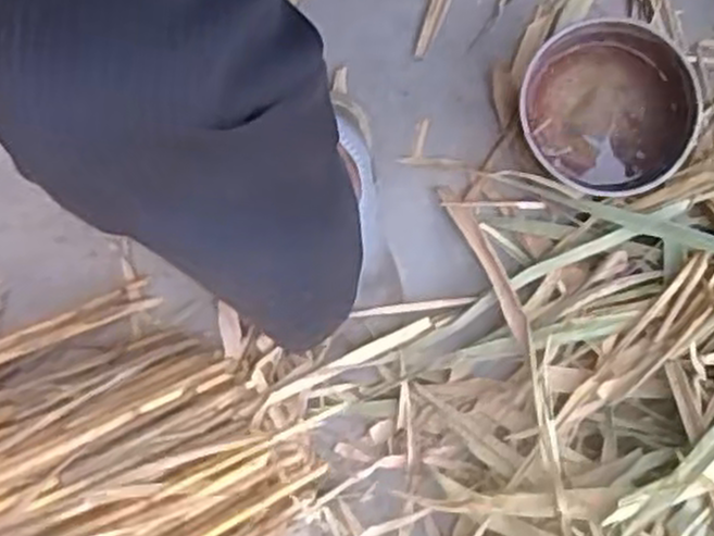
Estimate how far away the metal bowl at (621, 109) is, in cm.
83.3
